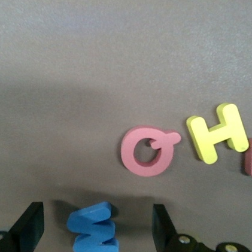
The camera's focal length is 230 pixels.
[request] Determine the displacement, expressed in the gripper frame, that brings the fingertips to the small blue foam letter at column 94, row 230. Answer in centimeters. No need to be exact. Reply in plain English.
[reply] Relative to the gripper's fingertips, the small blue foam letter at column 94, row 230 is positioned 0 cm to the left, 0 cm down and 1 cm back.
